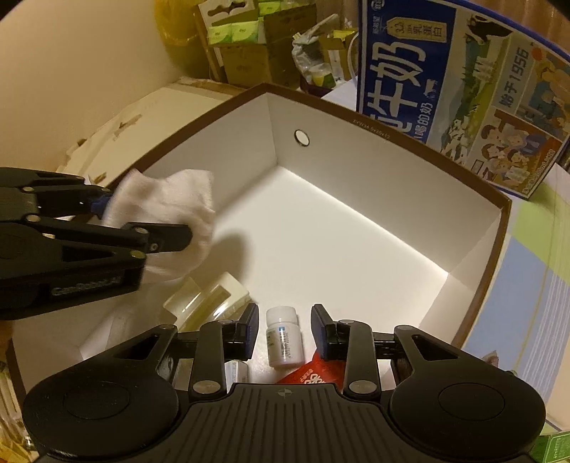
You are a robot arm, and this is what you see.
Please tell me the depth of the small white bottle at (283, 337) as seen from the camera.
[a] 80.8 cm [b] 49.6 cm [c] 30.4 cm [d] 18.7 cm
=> d
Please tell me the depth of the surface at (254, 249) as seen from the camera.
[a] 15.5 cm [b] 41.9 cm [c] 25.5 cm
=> c
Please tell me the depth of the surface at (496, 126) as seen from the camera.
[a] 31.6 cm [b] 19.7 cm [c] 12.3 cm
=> b
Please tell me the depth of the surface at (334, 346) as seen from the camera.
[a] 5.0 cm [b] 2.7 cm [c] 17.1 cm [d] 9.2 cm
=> d
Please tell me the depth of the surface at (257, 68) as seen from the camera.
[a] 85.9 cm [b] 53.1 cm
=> a
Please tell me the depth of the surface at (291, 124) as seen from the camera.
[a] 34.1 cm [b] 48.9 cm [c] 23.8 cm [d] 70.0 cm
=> c
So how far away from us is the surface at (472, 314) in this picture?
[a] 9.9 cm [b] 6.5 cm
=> a
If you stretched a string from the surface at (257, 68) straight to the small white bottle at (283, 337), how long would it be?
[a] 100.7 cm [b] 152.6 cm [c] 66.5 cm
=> a
